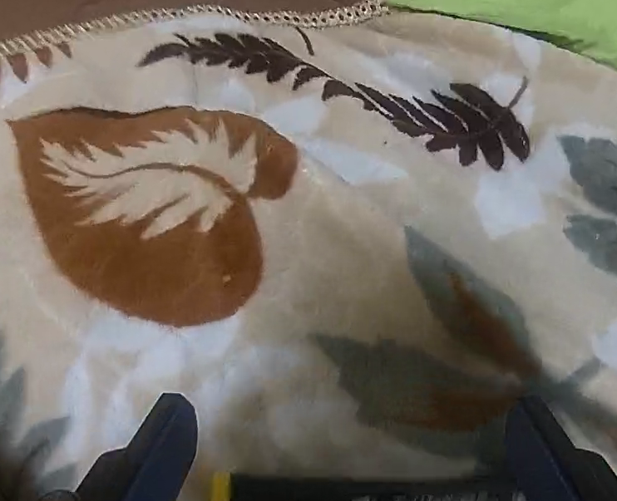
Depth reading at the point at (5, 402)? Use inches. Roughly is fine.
6
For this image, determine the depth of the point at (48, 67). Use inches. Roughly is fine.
10
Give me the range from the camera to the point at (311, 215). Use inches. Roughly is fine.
8
